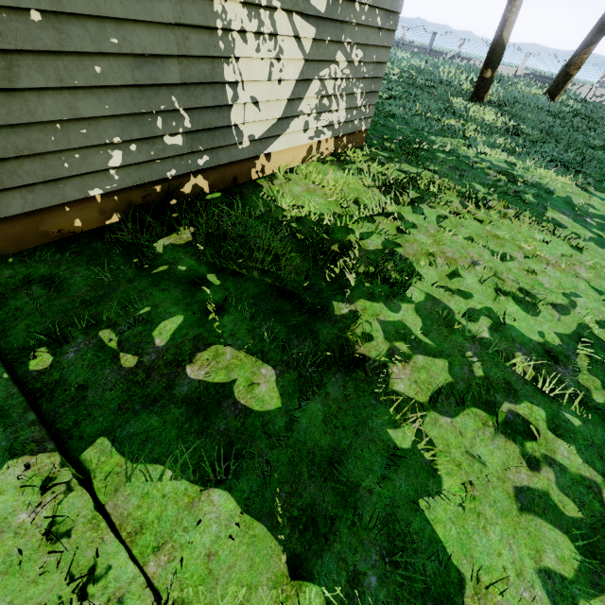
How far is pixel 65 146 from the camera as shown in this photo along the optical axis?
2.92 meters

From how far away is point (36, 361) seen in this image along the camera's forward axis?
2307mm

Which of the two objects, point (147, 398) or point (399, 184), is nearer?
point (147, 398)

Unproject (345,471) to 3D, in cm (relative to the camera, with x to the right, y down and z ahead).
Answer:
(30, 116, 209)

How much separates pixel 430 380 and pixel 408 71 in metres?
25.4

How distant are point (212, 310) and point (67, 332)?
117cm

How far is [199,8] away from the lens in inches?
125

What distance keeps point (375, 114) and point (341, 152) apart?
511 cm

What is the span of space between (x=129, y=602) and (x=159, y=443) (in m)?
0.77

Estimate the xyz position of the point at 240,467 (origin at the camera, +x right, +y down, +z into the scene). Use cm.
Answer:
(-41, 109, 200)

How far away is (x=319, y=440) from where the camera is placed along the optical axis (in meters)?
2.21

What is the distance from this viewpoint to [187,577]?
1.60m

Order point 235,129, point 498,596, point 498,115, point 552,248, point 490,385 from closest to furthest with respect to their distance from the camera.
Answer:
point 498,596 < point 490,385 < point 235,129 < point 552,248 < point 498,115

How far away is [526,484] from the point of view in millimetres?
2209

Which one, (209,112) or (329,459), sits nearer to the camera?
(329,459)

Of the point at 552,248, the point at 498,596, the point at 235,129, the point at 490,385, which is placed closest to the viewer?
the point at 498,596

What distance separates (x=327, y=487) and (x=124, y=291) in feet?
8.19

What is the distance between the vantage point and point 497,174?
743cm

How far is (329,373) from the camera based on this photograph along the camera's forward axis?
2.62 m

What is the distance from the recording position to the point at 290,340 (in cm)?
282

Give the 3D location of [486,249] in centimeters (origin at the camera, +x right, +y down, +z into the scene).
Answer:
(282, -82, 464)

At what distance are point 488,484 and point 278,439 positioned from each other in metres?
1.54

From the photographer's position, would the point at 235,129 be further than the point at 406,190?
No
